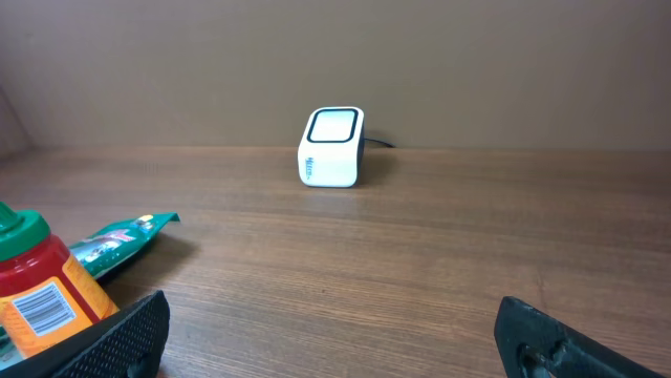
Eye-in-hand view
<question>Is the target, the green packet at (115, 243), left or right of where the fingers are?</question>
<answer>left</answer>
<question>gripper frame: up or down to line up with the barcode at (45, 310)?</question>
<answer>down</answer>
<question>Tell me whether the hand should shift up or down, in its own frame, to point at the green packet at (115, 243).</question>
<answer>down</answer>
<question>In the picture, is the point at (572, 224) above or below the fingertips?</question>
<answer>Above</answer>
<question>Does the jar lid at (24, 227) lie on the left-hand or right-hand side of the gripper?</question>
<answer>left</answer>
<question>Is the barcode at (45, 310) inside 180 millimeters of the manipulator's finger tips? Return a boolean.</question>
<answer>False</answer>
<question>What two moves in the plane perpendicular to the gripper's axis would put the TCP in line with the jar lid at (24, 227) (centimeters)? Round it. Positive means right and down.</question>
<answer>(-20, 4)</answer>
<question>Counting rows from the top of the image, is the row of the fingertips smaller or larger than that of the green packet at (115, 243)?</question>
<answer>Larger</answer>
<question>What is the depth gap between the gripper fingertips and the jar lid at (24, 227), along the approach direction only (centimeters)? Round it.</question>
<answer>12</answer>
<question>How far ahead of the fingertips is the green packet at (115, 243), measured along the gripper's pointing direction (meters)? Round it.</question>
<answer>0.24</answer>
